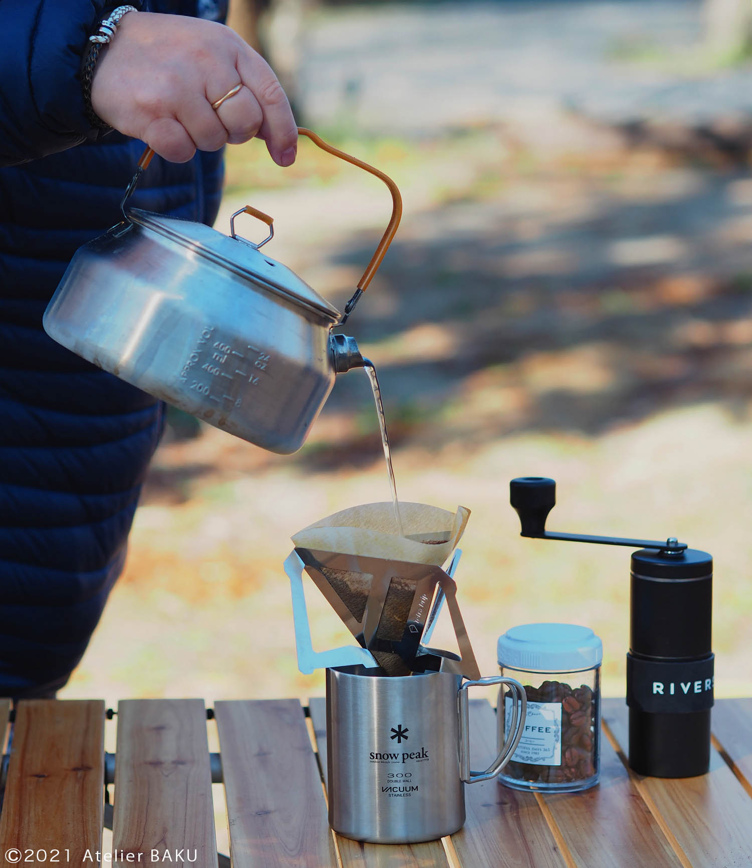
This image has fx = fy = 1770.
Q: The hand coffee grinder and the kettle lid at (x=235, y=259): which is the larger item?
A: the hand coffee grinder
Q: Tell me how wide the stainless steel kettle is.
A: ~6.5 inches
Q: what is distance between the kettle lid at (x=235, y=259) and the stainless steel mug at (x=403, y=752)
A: ~11.5 inches
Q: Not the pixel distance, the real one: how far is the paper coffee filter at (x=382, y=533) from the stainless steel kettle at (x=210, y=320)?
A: ~6.2 inches
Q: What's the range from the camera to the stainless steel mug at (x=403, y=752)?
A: ~39.3 inches
